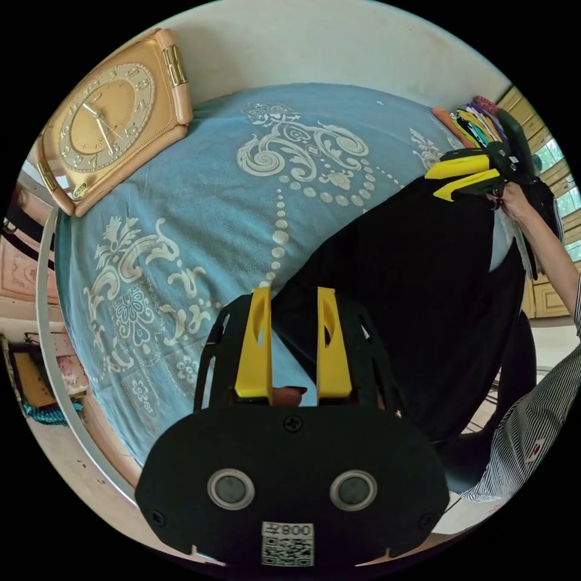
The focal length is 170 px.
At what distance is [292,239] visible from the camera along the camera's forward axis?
0.665 feet

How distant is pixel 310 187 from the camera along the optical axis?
211 mm

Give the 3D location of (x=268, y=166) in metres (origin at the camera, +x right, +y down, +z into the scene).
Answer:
(-0.035, -0.192, 0.210)

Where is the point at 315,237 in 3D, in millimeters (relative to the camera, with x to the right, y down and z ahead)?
(30, -72, 205)

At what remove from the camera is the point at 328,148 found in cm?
22.1

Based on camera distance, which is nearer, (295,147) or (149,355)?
(149,355)

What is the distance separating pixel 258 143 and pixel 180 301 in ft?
0.896

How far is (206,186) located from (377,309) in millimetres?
286

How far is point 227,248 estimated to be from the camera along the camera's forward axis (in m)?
0.195

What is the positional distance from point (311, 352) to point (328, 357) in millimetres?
108

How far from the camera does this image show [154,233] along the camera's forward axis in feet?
0.618

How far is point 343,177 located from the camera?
218 millimetres

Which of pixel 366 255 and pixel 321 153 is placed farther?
pixel 321 153

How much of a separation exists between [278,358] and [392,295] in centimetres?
15.9

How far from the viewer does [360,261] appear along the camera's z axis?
17.9 centimetres

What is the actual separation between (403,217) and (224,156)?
29.6 cm

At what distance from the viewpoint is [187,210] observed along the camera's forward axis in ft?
0.641

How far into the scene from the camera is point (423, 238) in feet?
0.692

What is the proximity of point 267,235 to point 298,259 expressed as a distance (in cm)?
4.8

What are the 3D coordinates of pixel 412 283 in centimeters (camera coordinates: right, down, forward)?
(16.4, -1.6, 19.8)
